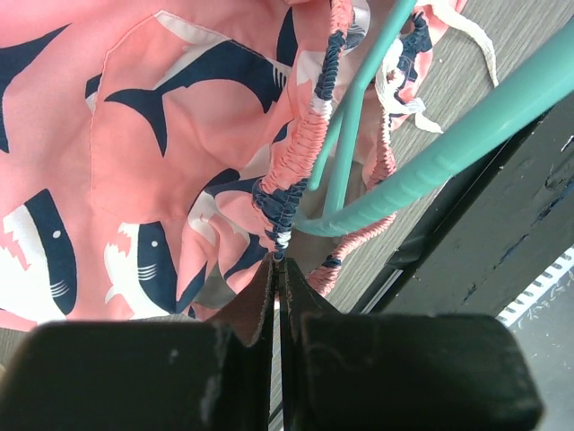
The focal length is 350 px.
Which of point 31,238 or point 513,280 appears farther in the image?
point 513,280

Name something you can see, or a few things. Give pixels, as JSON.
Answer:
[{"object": "hanger", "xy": [354, 117]}]

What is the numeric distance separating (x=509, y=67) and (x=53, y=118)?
0.831 ft

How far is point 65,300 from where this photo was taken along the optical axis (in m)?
0.176

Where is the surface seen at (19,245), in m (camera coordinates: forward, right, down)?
(0.148, -0.114, 0.012)

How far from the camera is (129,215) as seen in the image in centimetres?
18.6

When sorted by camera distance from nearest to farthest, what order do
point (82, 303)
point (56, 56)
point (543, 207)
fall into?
point (56, 56) → point (82, 303) → point (543, 207)

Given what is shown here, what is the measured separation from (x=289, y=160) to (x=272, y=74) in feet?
0.247

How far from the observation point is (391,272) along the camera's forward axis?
0.302m

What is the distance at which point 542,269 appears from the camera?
0.301 meters

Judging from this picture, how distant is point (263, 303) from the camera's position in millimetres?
91

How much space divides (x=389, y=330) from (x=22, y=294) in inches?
7.48

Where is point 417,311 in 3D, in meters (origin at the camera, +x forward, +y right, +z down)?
(0.313, 0.116, 0.084)

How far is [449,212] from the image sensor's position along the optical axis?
278mm

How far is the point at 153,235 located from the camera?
0.199 m

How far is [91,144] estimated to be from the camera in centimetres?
15.4

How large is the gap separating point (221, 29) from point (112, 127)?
7.0 centimetres
